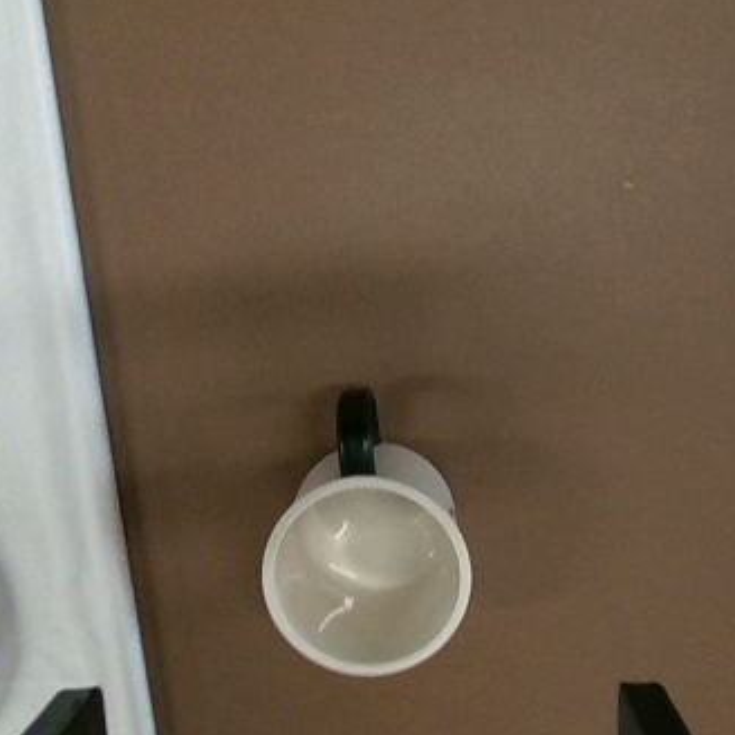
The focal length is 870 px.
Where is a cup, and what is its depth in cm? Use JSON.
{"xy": [366, 554], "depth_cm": 48.0}
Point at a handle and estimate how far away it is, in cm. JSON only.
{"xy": [357, 415], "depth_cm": 42.8}
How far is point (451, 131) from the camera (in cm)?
43.8
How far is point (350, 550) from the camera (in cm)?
48.0
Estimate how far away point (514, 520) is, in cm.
47.7
